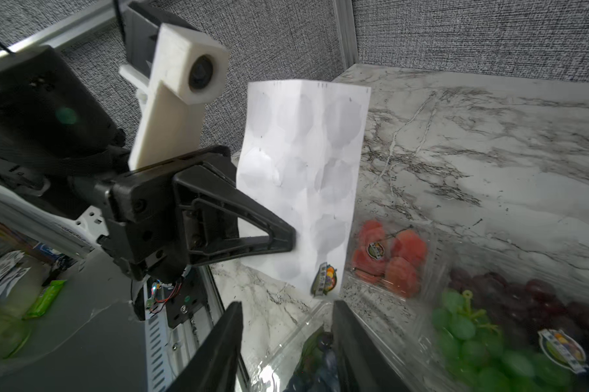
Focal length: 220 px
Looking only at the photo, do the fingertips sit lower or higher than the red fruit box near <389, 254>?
lower
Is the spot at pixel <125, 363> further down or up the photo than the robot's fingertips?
down
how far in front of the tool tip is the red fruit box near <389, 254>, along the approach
167mm
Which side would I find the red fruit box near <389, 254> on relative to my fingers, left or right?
right
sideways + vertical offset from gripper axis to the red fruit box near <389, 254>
135mm right, then 117mm down
